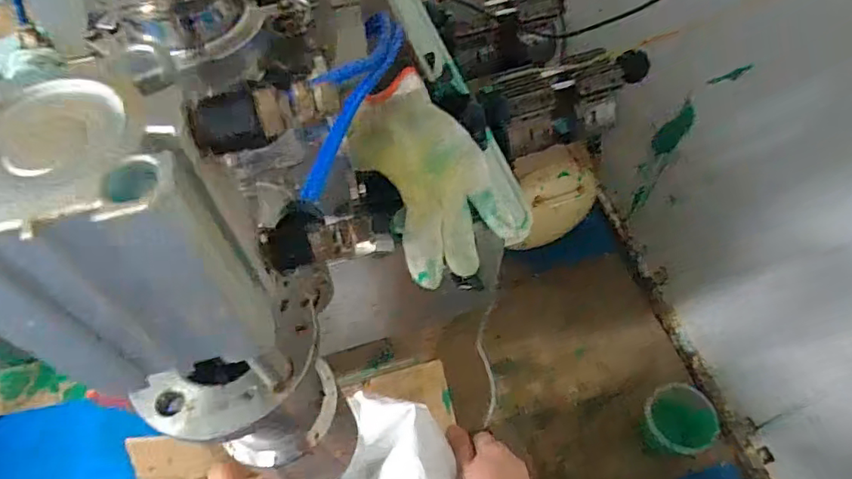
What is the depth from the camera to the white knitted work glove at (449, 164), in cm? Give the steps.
Opposite edges: (374, 93), (476, 288)
Actual size parallel to the image plane ≈ 16.4 cm
Size in the image = √((476 − 374)² + (288 − 93)²) = 220 px
Focal length ≈ 540 px
Depth = focal length × actual size / size in the image = 540 × 16.4 / 220 = 40.3 cm
